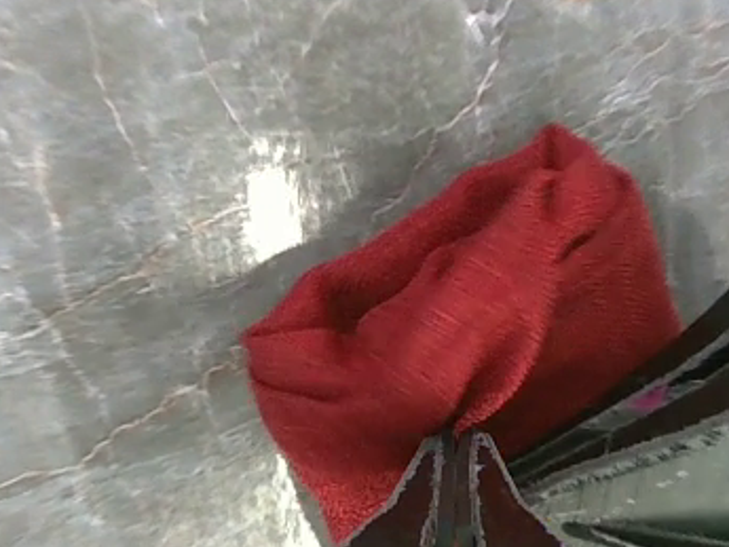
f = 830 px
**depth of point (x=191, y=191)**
145 mm

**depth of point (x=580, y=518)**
135 mm

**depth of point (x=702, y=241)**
189 mm

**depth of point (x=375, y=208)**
158 mm

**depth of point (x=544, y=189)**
149 mm

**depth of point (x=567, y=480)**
134 mm

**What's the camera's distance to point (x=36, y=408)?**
142 mm

